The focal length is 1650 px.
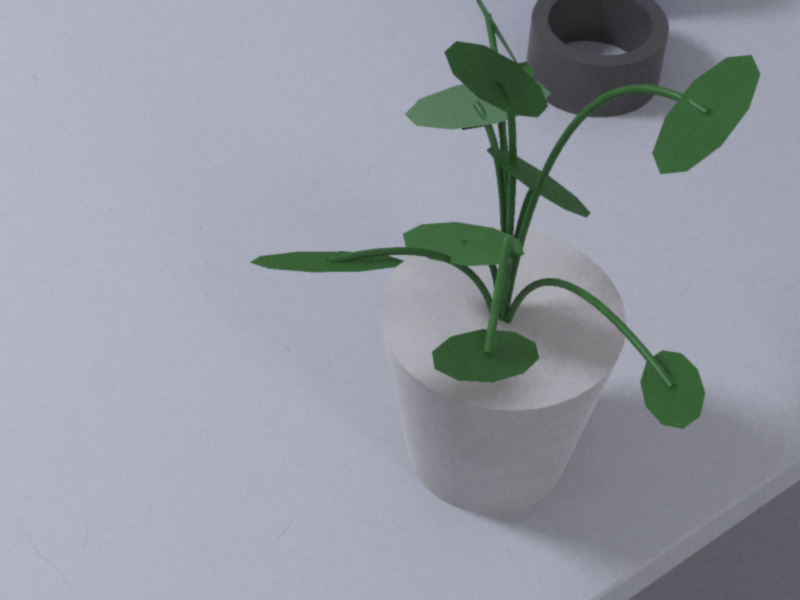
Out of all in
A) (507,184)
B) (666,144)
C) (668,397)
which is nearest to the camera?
(666,144)

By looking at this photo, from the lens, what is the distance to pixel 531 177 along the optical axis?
0.826 metres

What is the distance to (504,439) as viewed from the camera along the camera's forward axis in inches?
34.63

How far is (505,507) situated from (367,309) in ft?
0.585

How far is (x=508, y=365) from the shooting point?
688 millimetres

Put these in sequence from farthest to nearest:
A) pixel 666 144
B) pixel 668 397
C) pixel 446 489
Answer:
pixel 446 489 → pixel 668 397 → pixel 666 144

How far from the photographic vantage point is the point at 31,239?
43.02 inches

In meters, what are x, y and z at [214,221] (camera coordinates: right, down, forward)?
(-0.125, -0.053, 1.110)

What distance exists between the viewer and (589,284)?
91.5cm

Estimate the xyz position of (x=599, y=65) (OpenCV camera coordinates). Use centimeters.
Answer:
(14.1, -16.5, 116.0)

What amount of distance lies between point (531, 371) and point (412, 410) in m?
0.073

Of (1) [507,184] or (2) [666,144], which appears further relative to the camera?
(1) [507,184]

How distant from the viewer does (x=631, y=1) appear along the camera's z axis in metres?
1.214

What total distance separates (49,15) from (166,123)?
0.512 feet

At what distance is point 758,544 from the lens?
1.671 m

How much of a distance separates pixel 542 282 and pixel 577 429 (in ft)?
0.377

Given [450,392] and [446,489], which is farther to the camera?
[446,489]

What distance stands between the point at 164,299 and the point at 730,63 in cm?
47.0

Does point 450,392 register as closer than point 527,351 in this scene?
No

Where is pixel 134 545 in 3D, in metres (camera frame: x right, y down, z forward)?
(-0.150, 0.139, 0.933)

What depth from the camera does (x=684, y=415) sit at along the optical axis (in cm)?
71.0

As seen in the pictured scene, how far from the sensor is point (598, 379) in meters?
0.869

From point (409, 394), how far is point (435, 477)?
7.5 cm
